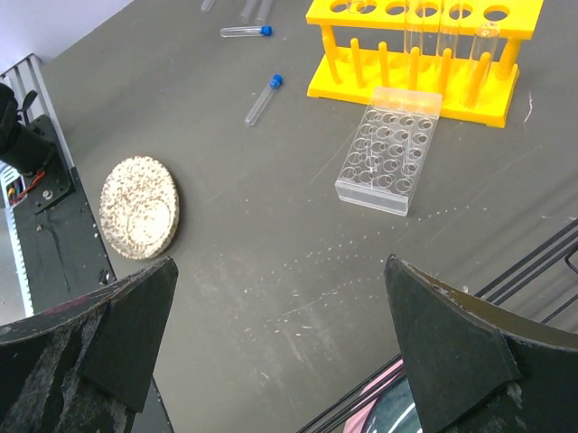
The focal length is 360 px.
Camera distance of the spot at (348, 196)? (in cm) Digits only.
38.2

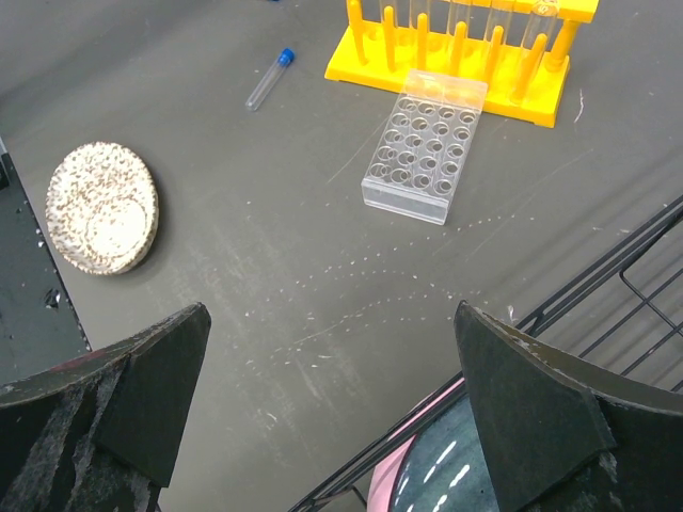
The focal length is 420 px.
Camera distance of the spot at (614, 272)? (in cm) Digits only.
33.6

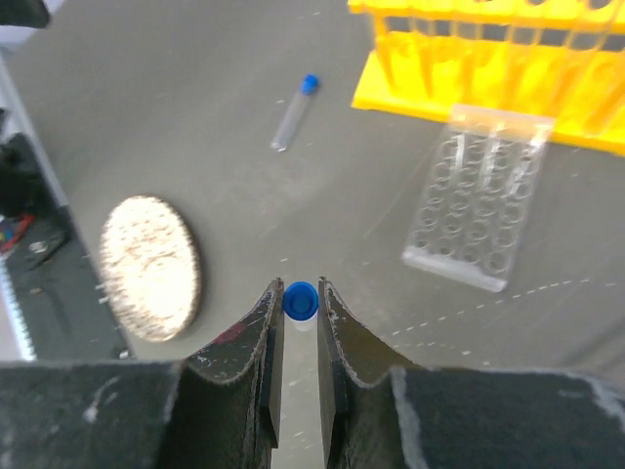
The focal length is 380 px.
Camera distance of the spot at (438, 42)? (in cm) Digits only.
34.2

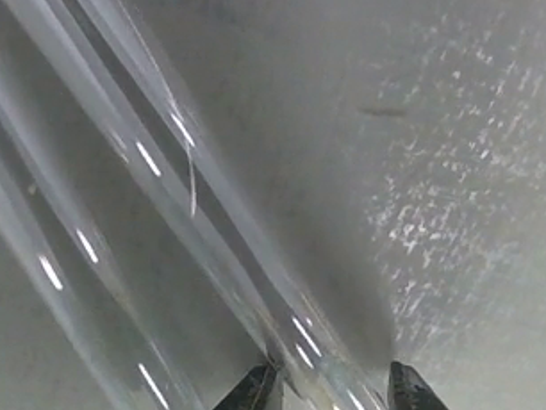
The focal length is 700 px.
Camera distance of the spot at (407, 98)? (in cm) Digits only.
12.1

